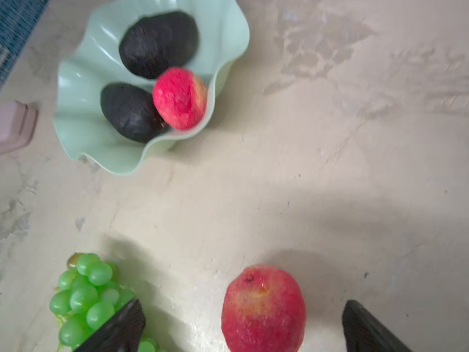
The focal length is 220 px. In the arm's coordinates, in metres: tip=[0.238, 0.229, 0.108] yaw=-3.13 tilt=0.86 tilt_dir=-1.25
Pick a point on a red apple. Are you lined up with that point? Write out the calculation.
Red apple: at (264, 313)
Going straight down, the gripper lands at: (265, 302)
Error right in the picture ≈ 0.000 m
Error up in the picture ≈ -0.005 m
Picture right, in the arm's axes = (cos(yaw), sin(yaw)) = (cos(-3.13), sin(-3.13)) = (-1.000, -0.012)
Picture up, in the arm's axes = (-sin(yaw), cos(yaw)) = (0.012, -1.000)
Move = error right × picture right + error up × picture up = 0.000 × (-1.000, -0.012) + (-0.005) × (0.012, -1.000) = (0.000, 0.005) m
New position = tip + move = (0.238, 0.229) + (0.000, 0.005) = (0.238, 0.234) m
Length of the move = √(0.000² + 0.005²) = 0.005 m
Lined up (within 0.02 m)? 0.005 < 0.02, so yes
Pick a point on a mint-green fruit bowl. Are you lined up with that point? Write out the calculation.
Mint-green fruit bowl: at (92, 67)
Going straight down, the gripper lands at: (265, 302)
Error right in the picture ≈ -0.207 m
Error up in the picture ≈ 0.243 m
Picture right, in the arm's axes = (cos(yaw), sin(yaw)) = (cos(-3.13), sin(-3.13)) = (-1.000, -0.012)
Picture up, in the arm's axes = (-sin(yaw), cos(yaw)) = (0.012, -1.000)
Move = error right × picture right + error up × picture up = -0.207 × (-1.000, -0.012) + 0.243 × (0.012, -1.000) = (0.210, -0.241) m
New position = tip + move = (0.238, 0.229) + (0.210, -0.241) = (0.448, -0.012) m
Length of the move = √(0.210² + (-0.241)²) = 0.320 m
Lined up (within 0.02 m)? 0.320 ≥ 0.02, so no
